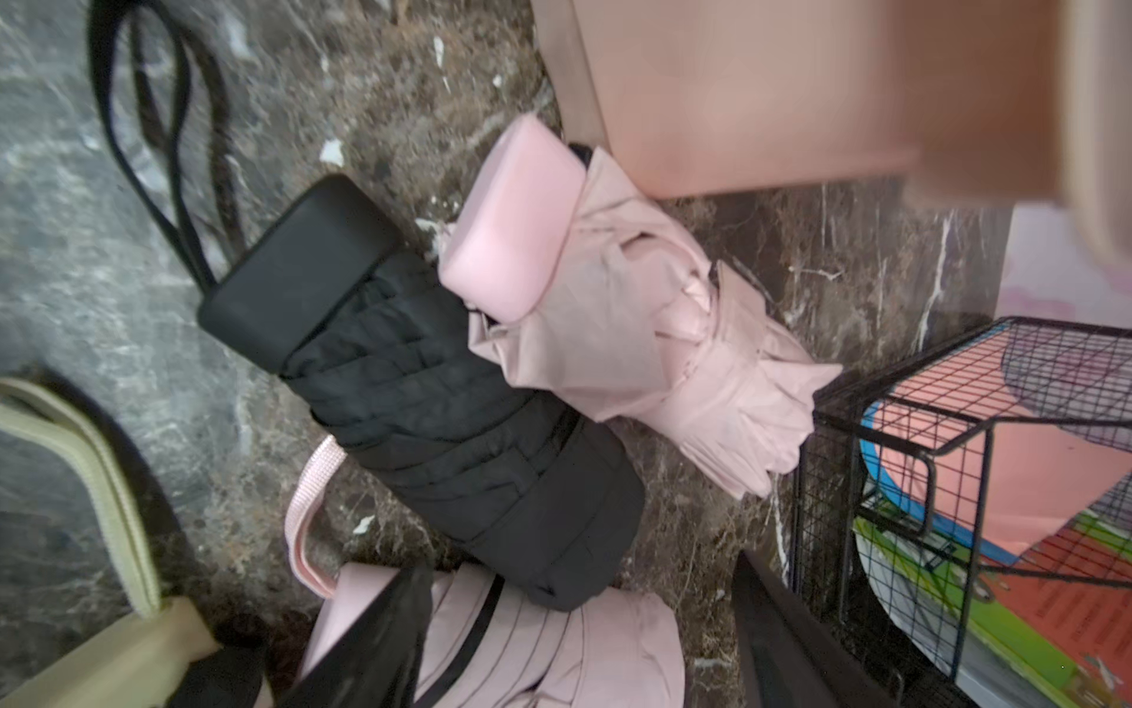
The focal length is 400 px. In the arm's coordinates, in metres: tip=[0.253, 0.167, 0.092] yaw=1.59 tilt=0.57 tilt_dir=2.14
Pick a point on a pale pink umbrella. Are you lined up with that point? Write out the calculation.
Pale pink umbrella: pixel (643, 344)
Spot straight below the gripper: (519, 504)
Offset right in the picture ≈ 0.026 m
Offset up in the picture ≈ 0.051 m
Picture right, in the arm's axes = (cos(yaw), sin(yaw)) = (cos(1.59), sin(1.59)) = (-0.019, 1.000)
Picture up, in the arm's axes = (-sin(yaw), cos(yaw)) = (-1.000, -0.019)
Move = offset right · picture right + offset up · picture up = 0.026 · (-0.019, 1.000) + 0.051 · (-1.000, -0.019) = (-0.051, 0.025) m
Goal = tip + move = (0.253, 0.167) + (-0.051, 0.025) = (0.202, 0.192) m
Distance to move = √((-0.051)² + 0.025²) = 0.057 m
Lined up (within 0.02 m)? 0.057 ≥ 0.02, so no
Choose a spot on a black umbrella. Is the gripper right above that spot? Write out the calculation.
Black umbrella: pixel (442, 399)
Spot straight below the gripper: (519, 504)
Offset right in the picture ≈ -0.021 m
Offset up in the picture ≈ 0.034 m
Picture right, in the arm's axes = (cos(yaw), sin(yaw)) = (cos(1.59), sin(1.59)) = (-0.019, 1.000)
Picture up, in the arm's axes = (-sin(yaw), cos(yaw)) = (-1.000, -0.019)
Move = offset right · picture right + offset up · picture up = -0.021 · (-0.019, 1.000) + 0.034 · (-1.000, -0.019) = (-0.034, -0.022) m
Goal = tip + move = (0.253, 0.167) + (-0.034, -0.022) = (0.219, 0.145) m
Distance to move = √((-0.034)² + (-0.022)²) = 0.040 m
Lined up (within 0.02 m)? 0.040 ≥ 0.02, so no
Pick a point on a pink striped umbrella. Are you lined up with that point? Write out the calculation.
Pink striped umbrella: pixel (550, 655)
Spot straight below the gripper: (519, 504)
Offset right in the picture ≈ 0.016 m
Offset up in the picture ≈ -0.066 m
Picture right, in the arm's axes = (cos(yaw), sin(yaw)) = (cos(1.59), sin(1.59)) = (-0.019, 1.000)
Picture up, in the arm's axes = (-sin(yaw), cos(yaw)) = (-1.000, -0.019)
Move = offset right · picture right + offset up · picture up = 0.016 · (-0.019, 1.000) + (-0.066) · (-1.000, -0.019) = (0.066, 0.017) m
Goal = tip + move = (0.253, 0.167) + (0.066, 0.017) = (0.319, 0.184) m
Distance to move = √(0.066² + 0.017²) = 0.068 m
Lined up (within 0.02 m)? 0.068 ≥ 0.02, so no
